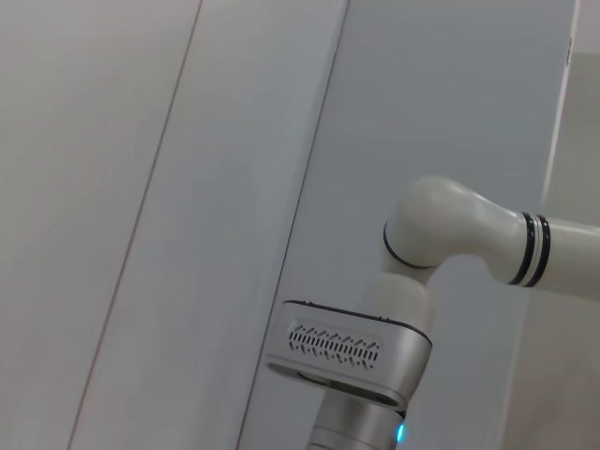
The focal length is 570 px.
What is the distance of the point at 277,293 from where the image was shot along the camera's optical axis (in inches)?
36.33

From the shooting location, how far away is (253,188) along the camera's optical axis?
2.640ft

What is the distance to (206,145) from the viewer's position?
2.261 feet

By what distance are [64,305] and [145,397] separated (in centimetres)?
18.7

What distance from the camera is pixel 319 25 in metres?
0.91

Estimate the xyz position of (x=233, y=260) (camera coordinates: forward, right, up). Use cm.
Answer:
(78.8, -8.3, -4.5)

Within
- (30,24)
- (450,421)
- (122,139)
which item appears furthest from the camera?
(450,421)

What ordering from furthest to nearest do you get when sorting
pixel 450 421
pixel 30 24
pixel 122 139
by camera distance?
1. pixel 450 421
2. pixel 122 139
3. pixel 30 24

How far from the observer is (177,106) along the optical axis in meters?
0.63

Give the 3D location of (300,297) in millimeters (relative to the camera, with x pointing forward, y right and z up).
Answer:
(910, 11, -112)

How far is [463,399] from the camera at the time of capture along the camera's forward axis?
81.0cm

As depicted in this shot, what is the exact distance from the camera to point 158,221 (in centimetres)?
63.2

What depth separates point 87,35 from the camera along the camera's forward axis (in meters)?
0.51

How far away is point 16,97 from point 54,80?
4.0 cm

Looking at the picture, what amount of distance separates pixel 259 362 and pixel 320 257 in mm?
192

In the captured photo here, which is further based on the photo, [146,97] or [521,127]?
[521,127]

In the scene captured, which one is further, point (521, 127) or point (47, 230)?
point (521, 127)

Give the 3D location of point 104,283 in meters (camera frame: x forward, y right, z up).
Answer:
(0.572, -0.189, -0.056)

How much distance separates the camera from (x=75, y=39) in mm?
495

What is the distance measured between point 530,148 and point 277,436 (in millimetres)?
579

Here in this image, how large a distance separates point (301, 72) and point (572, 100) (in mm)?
1253

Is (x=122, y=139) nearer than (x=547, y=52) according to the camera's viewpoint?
Yes

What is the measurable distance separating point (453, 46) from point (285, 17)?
295 mm
